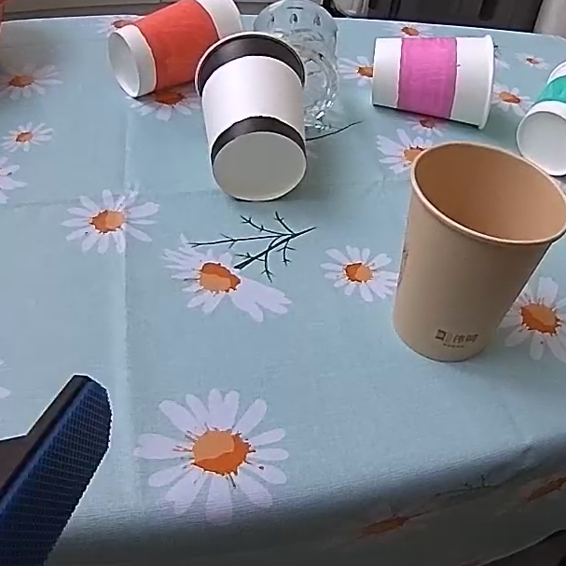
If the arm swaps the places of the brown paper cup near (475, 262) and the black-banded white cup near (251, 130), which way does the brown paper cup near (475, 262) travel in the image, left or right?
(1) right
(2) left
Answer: 2
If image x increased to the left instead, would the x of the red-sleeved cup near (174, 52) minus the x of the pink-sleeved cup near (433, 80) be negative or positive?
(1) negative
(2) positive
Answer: 2
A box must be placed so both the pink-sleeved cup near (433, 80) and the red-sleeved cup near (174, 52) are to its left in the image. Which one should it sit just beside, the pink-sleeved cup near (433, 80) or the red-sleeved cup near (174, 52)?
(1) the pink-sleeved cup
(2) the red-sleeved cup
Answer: 1
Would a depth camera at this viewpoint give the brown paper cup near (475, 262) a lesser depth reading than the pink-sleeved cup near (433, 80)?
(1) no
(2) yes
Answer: 2
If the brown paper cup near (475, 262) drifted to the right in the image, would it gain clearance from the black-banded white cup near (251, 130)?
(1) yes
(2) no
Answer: 1
